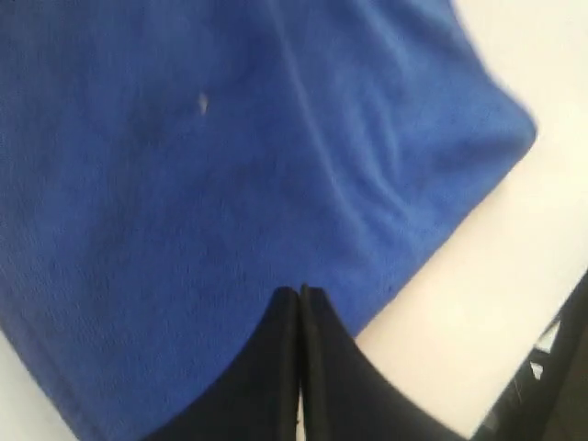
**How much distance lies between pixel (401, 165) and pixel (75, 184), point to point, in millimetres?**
about 164 millimetres

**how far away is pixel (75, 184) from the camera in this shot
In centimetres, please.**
about 17.0 centimetres

